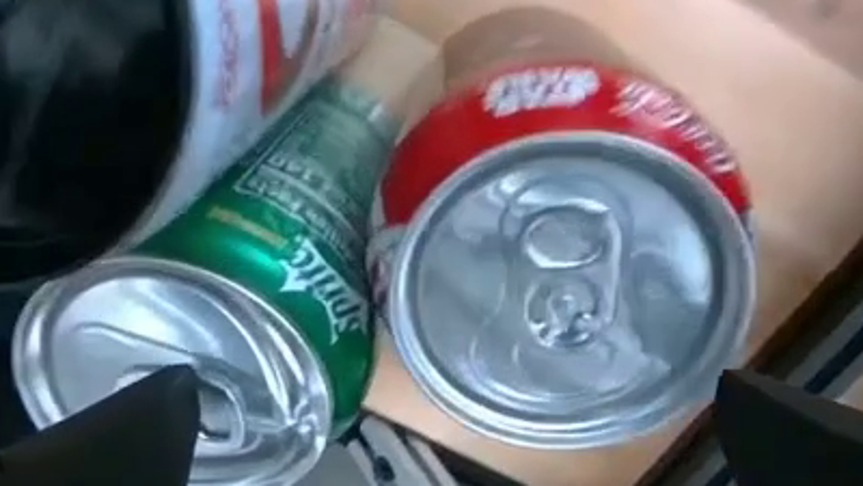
In this image, would the green can at x=234, y=299 be right or left of the cola can at x=559, y=260? -> left
Does the cola can at x=559, y=260 exceed the width that fits between gripper fingers opened to 10 cm? Write 1 for yes and 0 for no. -> 0
